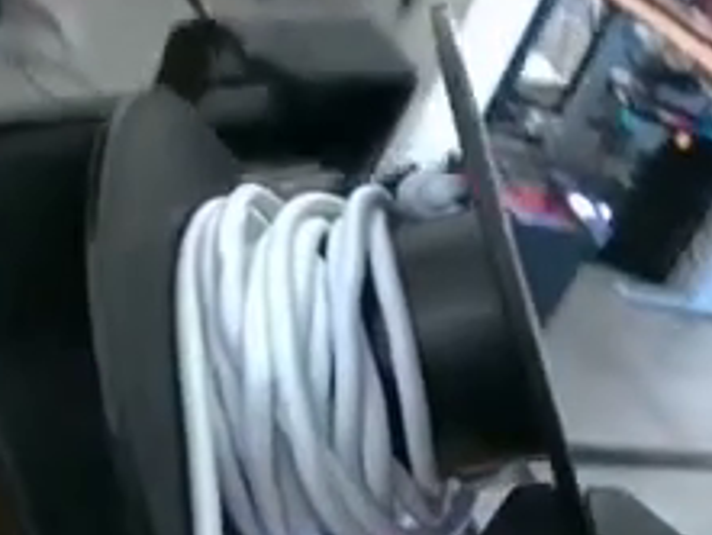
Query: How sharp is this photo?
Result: It is rather blurry and low in detail, especially in the background.
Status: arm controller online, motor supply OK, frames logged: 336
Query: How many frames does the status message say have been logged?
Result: 336 frames
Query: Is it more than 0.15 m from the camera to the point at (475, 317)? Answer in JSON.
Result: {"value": false}
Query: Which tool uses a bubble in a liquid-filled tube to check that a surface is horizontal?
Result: A spirit level
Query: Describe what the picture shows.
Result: A pale cable is wound in loose loops around a black spool-like holder, with a blurry, cluttered room behind it.
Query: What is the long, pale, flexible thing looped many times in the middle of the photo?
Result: A cable or cord
